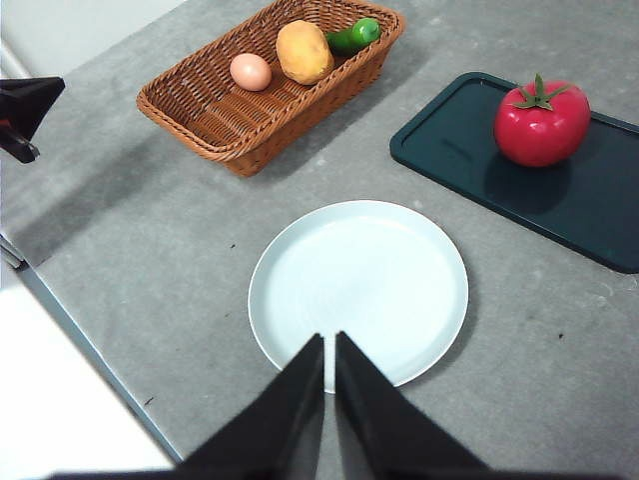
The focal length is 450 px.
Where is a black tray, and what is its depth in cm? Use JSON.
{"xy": [469, 140], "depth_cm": 47.5}
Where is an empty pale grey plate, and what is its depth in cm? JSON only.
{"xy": [301, 260], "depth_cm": 42.2}
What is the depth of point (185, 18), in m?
0.76
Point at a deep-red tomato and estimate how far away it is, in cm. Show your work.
Position in the image: (541, 122)
Endpoints: (501, 102), (581, 142)
Apparent size = √((581 − 501)² + (142 − 102)²) = 89 px
True size ≈ 7.7 cm
Distance = focal length × true size ÷ apparent size = 450 × 7.7 ÷ 89 = 38.9 cm
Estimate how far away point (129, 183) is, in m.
0.54
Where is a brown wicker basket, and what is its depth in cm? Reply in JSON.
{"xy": [191, 105], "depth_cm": 57.2}
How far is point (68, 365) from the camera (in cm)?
40.6
